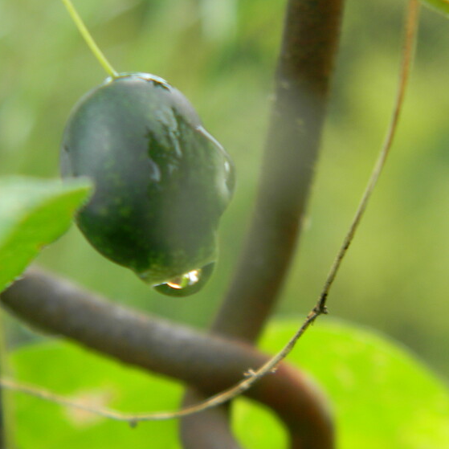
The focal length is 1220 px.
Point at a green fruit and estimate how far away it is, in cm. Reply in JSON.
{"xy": [149, 181], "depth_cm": 8.0}
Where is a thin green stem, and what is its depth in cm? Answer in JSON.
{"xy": [391, 128], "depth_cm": 7.6}
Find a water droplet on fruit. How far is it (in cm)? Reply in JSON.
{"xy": [186, 283], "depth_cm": 8.5}
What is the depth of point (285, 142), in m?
0.109
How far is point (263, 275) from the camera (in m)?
0.117
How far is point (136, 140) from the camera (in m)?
0.080
